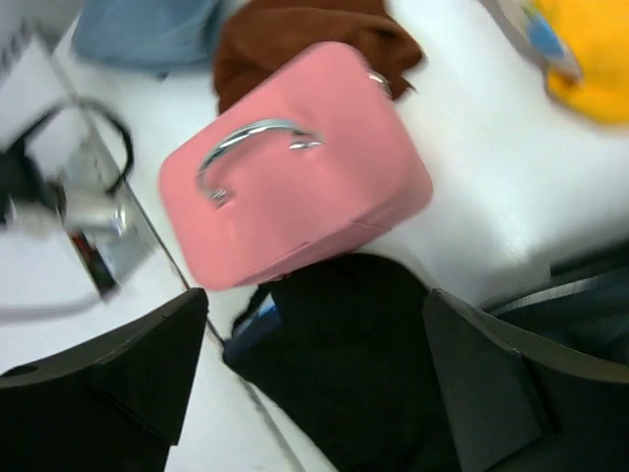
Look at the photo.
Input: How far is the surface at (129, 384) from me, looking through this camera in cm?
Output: 8.8 centimetres
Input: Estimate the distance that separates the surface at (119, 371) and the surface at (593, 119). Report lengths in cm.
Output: 39.1 centimetres
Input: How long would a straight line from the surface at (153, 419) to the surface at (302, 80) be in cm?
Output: 23.8 centimetres
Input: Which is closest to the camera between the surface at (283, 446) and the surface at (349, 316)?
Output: the surface at (349, 316)
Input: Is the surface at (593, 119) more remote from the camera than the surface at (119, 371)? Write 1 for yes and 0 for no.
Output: 1
